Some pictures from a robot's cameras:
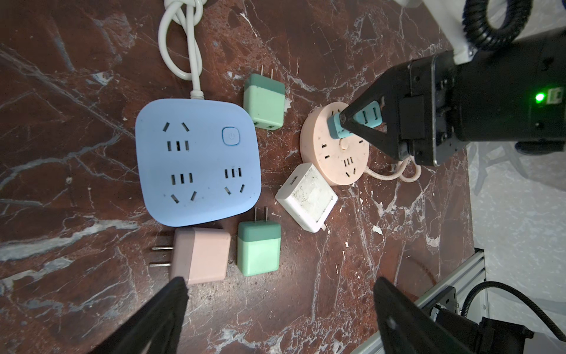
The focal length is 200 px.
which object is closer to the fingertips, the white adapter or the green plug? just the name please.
the green plug
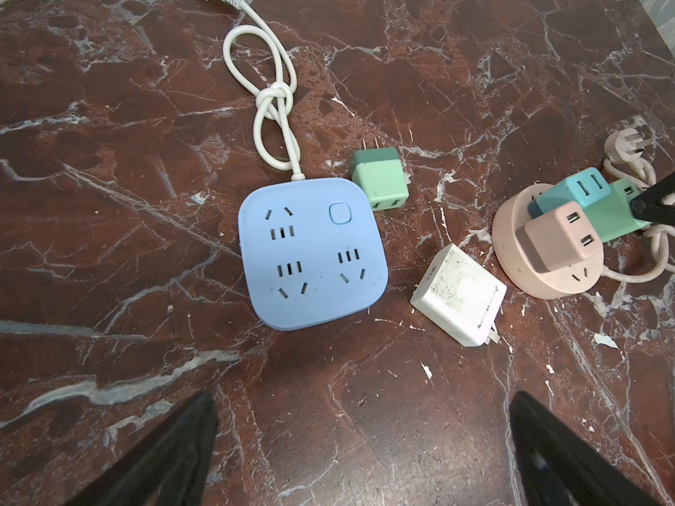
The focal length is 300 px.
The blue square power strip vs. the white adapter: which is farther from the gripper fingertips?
the white adapter
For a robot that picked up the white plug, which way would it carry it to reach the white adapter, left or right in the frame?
left
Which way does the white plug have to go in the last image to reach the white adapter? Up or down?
down
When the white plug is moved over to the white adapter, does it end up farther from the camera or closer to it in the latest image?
closer
